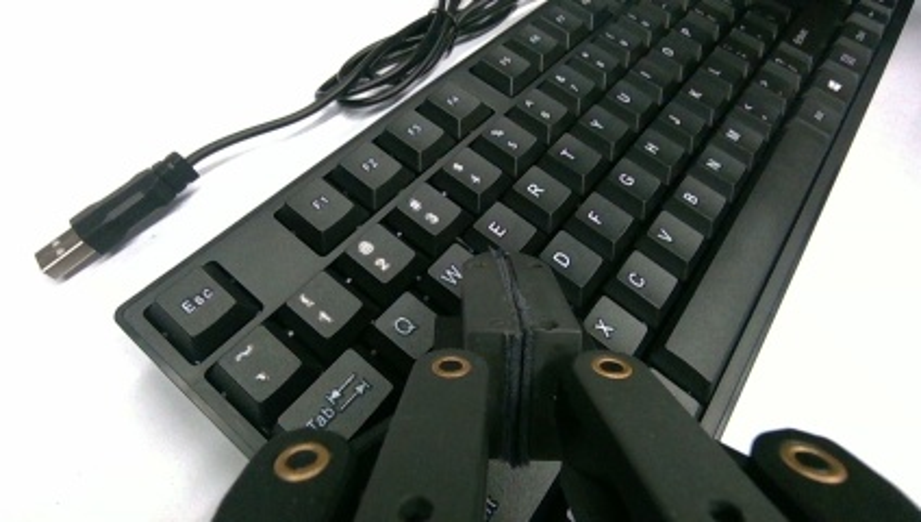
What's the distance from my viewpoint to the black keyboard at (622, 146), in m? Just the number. 0.156
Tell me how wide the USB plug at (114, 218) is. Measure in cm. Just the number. 1.2
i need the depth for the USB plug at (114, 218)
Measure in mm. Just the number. 130
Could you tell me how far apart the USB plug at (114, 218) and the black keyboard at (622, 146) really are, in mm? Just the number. 154
